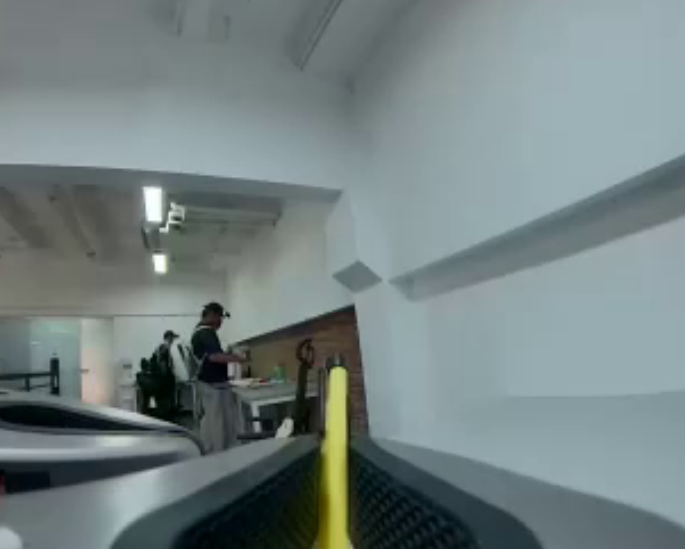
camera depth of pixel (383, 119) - 216 cm.
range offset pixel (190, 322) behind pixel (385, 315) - 385 cm.
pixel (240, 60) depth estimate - 213 cm.
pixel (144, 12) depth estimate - 184 cm.
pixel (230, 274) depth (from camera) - 634 cm.
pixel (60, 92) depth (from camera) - 154 cm.
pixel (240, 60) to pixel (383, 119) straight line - 109 cm.
